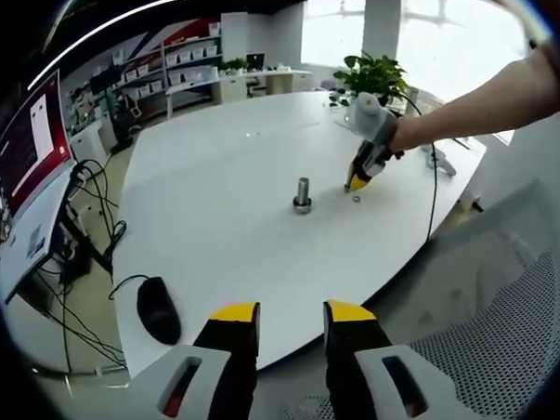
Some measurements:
Find the depth of the stud at (x=302, y=194). Use inches. Answer in JSON.
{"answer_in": 13.7}
which of the point at (x=259, y=141) and the washer at (x=356, y=197) does the camera see from farther away
Answer in JSON.
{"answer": "point at (x=259, y=141)"}
In this image, which is closer: the point at (x=387, y=222) or the point at (x=225, y=271)? Answer in JSON.
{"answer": "point at (x=225, y=271)"}
Which of these two is further from the camera: the point at (x=263, y=161), the point at (x=338, y=62)? Answer in JSON.
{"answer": "point at (x=338, y=62)"}
How much depth separates the point at (x=328, y=59) from the point at (x=177, y=108) in inches? Answer in JSON.
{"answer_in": 44.1}
